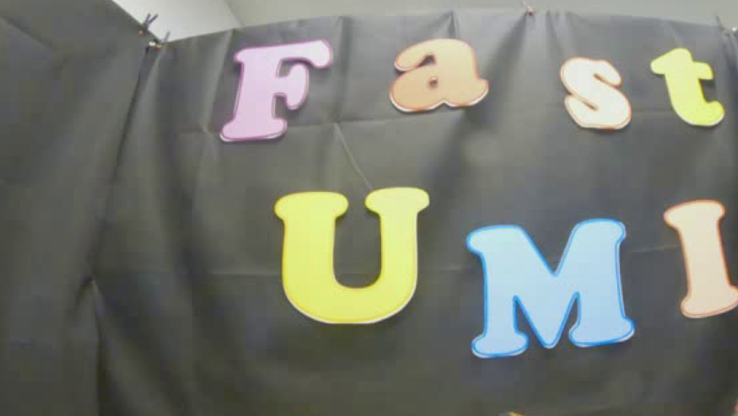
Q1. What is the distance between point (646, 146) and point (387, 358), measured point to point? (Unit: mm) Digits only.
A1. 879

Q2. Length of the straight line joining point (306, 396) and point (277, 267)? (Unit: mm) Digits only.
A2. 345

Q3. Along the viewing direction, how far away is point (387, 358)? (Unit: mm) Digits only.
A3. 886

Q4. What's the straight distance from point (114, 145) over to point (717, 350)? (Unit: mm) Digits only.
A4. 1769

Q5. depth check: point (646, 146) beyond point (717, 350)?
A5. yes

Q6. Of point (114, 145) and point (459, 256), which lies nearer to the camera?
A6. point (459, 256)

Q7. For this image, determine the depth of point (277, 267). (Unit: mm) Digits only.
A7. 974

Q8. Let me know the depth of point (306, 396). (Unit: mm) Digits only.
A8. 882

